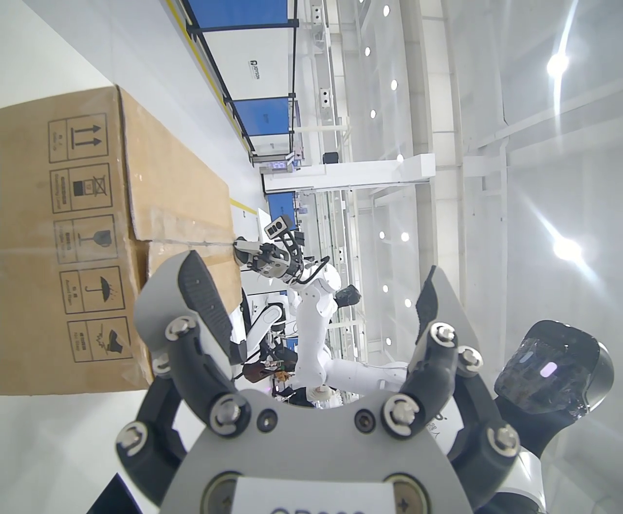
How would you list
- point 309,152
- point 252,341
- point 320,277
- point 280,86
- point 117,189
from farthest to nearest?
point 309,152 > point 280,86 > point 252,341 > point 320,277 > point 117,189

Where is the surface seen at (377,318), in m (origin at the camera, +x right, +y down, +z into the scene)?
(1.994, 2.012, 7.676)

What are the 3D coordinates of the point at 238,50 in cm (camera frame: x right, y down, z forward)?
(-95.3, -248.1, 265.3)

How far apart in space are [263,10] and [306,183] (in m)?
4.05

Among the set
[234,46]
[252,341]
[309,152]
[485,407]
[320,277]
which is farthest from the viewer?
[309,152]

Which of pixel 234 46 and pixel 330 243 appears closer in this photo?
pixel 234 46

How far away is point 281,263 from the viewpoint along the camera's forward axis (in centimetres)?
47.8

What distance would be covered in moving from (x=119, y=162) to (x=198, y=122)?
2.96m

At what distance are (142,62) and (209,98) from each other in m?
1.57

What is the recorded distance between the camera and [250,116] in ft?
13.21

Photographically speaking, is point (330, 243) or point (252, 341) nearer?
point (252, 341)

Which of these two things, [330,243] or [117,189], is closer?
[117,189]

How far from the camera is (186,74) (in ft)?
7.35

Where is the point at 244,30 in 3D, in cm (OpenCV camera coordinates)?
(-80.5, -247.1, 238.7)

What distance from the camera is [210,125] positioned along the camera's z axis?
2.86 m

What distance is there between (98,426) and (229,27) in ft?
11.31

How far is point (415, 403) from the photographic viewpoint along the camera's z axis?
0.203 feet

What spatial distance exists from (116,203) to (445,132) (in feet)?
20.57

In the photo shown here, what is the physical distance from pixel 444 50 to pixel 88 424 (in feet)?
23.02

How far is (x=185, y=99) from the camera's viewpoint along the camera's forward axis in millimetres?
2191

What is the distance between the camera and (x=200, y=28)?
7.507 ft

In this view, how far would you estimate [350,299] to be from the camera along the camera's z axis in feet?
7.48

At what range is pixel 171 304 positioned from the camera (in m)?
0.08
